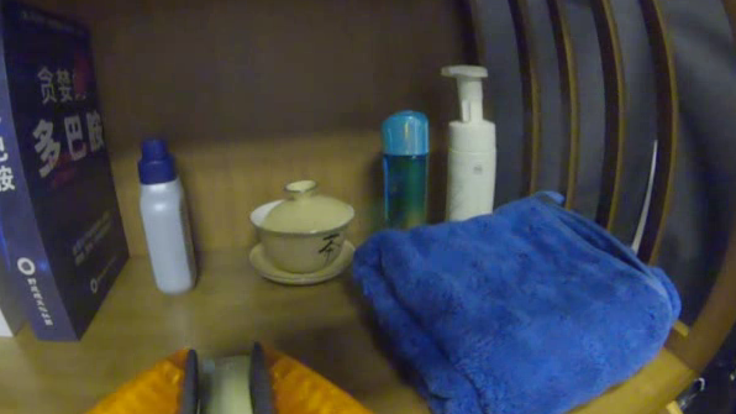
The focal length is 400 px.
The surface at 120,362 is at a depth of 20.2 centimetres.
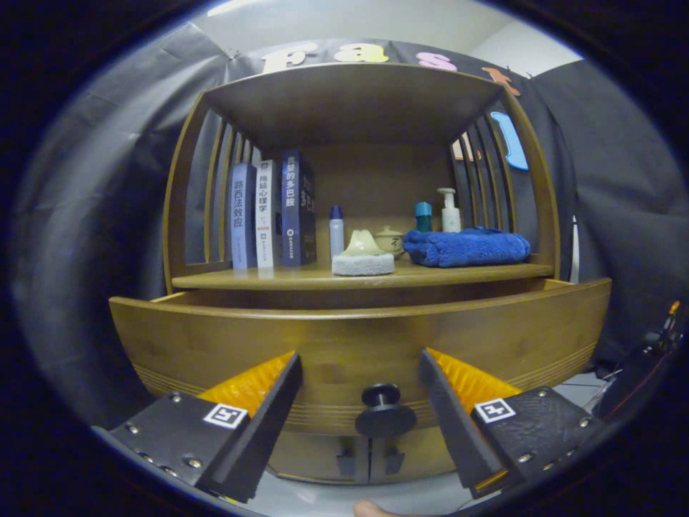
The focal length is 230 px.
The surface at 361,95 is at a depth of 35.6 centimetres.
